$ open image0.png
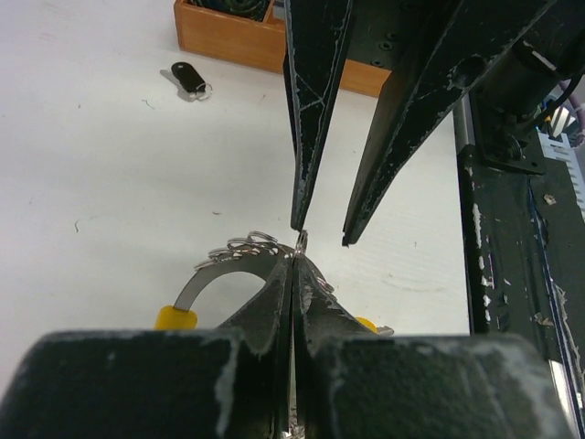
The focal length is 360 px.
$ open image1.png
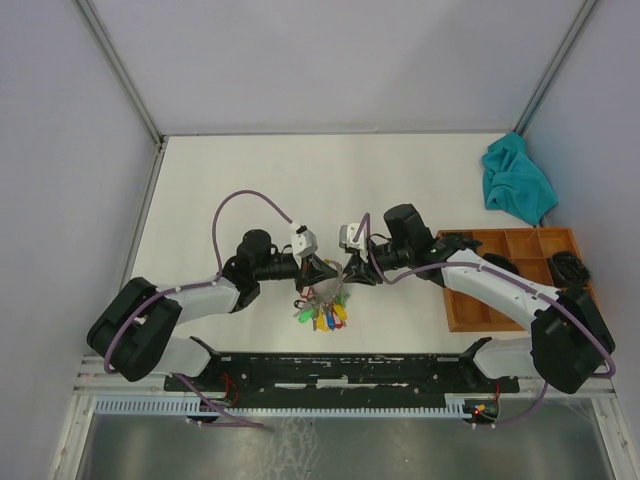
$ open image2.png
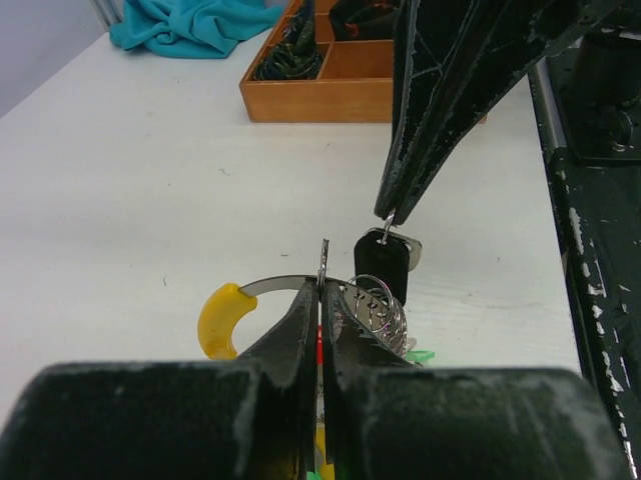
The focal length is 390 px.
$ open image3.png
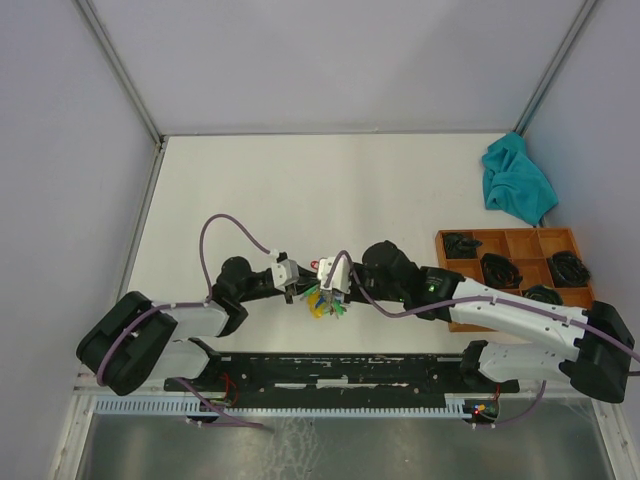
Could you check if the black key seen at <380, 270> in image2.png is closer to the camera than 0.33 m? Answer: Yes.
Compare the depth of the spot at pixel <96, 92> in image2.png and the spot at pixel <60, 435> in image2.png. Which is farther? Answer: The spot at pixel <96, 92> in image2.png is further away.
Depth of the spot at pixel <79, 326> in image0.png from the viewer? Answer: Close to 0.228 m.
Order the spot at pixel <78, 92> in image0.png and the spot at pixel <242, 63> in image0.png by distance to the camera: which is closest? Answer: the spot at pixel <78, 92> in image0.png
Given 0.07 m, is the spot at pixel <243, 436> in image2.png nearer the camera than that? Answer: Yes.
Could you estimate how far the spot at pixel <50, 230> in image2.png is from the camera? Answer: Maybe 0.384 m.
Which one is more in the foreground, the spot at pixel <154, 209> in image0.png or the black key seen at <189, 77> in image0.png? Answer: I'd say the spot at pixel <154, 209> in image0.png.
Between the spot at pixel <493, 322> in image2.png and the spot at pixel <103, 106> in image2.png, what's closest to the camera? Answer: Going with the spot at pixel <493, 322> in image2.png.
